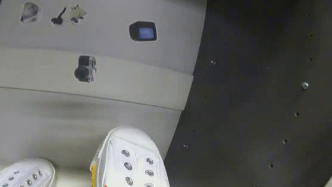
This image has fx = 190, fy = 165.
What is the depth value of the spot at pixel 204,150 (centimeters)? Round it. 27 centimeters.
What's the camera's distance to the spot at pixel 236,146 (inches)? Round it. 8 inches.
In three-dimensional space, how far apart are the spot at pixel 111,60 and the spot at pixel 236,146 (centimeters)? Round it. 22 centimeters.
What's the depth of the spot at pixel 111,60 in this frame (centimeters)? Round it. 28 centimeters.
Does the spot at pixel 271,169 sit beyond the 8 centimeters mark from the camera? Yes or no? Yes.
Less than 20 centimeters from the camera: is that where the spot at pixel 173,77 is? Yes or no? No.
